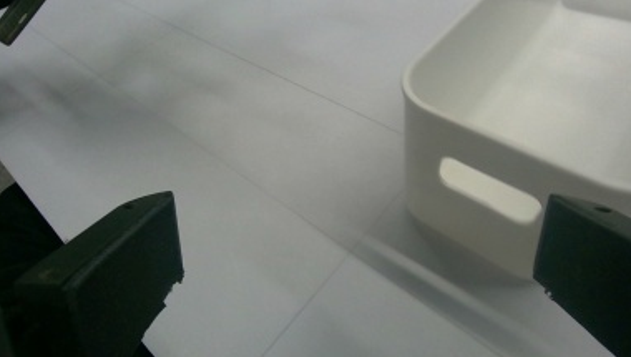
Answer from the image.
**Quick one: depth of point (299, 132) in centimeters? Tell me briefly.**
Somewhere near 27.1 cm.

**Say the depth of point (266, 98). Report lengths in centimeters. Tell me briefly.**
About 29.9 cm.

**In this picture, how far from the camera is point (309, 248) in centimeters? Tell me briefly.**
21.3 cm, roughly.

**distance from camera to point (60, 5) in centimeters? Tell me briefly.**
45.7 cm from the camera.

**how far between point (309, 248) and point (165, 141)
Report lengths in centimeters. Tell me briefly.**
It's about 15.2 cm.

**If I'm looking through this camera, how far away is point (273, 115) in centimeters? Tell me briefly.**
Around 28.6 cm.

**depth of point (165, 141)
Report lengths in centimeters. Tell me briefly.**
Depth: 28.6 cm.

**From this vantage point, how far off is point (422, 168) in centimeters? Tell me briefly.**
The camera is 16.4 cm from point (422, 168).

